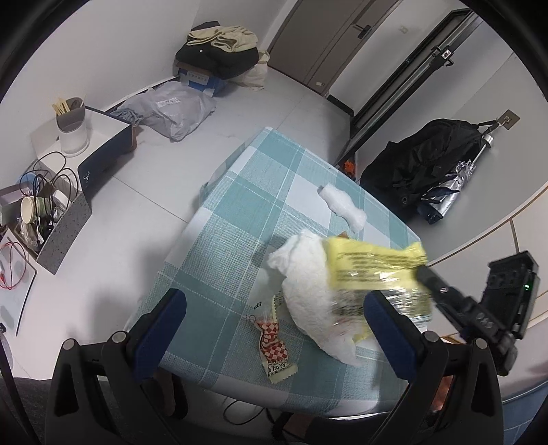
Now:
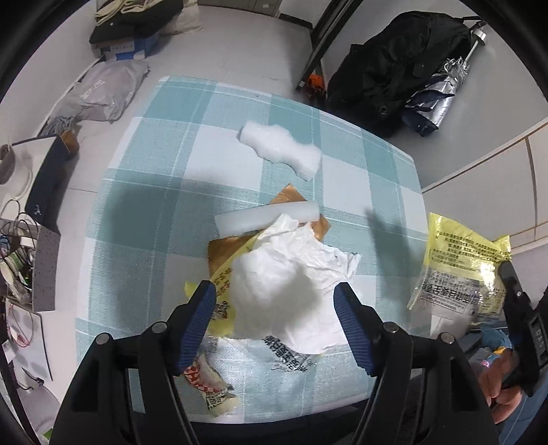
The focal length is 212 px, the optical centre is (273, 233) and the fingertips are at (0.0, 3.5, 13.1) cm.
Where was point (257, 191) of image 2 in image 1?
[327, 229]
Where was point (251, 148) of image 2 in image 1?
[325, 201]
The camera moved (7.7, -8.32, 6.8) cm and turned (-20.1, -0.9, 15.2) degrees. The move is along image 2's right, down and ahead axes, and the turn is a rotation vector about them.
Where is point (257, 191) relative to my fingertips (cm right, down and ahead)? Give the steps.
In image 1: (327, 229)
Lens distortion: small
With the camera's turn undone = (327, 229) rotated by (20.1, 0.9, -15.2) degrees = (322, 135)
Shift in x = 322 - 257 = 65 px
Pixels from centre = 322 - 273 = 49 px
Depth = (focal length × move right - pixels from centre × move ahead) / shift = (212 × 7.7 - 49 × 6.8) / 65 = (1632.4 - 333.2) / 65 = 1299.2 / 65 = 20.0 cm
Right of the camera = (x - centre x) × depth / focal length = (257 - 273) × 20.0 / 212 = -1.5 cm
Down from the camera = (y - centre y) × depth / focal length = (191 - 233) × 20.0 / 212 = -4.0 cm
From the fingertips = (right, down, depth) - fingertips = (-1.5, -4.0, 20.0) - (0.0, 3.5, 13.1) = (-1.5, -7.5, 6.9) cm
Between the fingers? no
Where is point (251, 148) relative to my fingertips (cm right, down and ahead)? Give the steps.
In image 1: (325, 201)
Lens distortion: small
With the camera's turn undone = (325, 201) rotated by (20.1, 0.9, -15.2) degrees = (314, 102)
Shift in x = 314 - 251 = 63 px
Pixels from centre = 314 - 273 = 41 px
Depth = (focal length × move right - pixels from centre × move ahead) / shift = (212 × 7.7 - 41 × 6.8) / 63 = (1632.4 - 278.8) / 63 = 1353.6 / 63 = 21.5 cm
Right of the camera ≈ -2.3 cm
Down from the camera ≈ -9.2 cm
From the fingertips = (right, down, depth) - fingertips = (-2.3, -9.2, 21.5) - (0.0, 3.5, 13.1) = (-2.3, -12.7, 8.4) cm
Between the fingers? no
